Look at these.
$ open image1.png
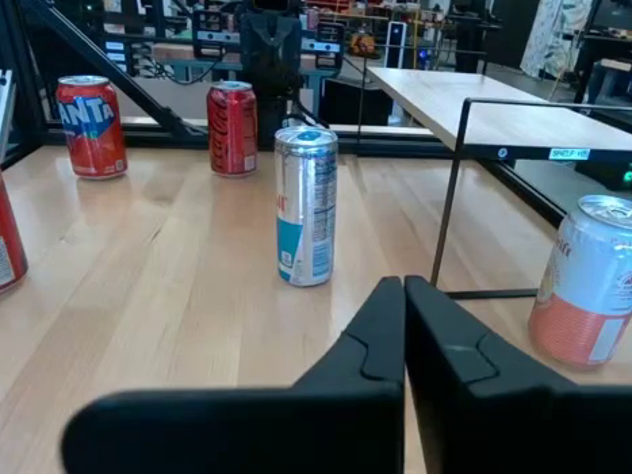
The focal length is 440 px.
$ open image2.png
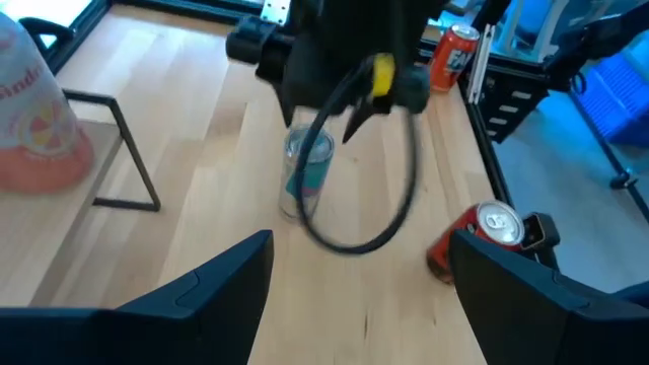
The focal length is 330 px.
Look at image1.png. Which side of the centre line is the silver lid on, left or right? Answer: right
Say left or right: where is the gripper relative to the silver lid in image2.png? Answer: left
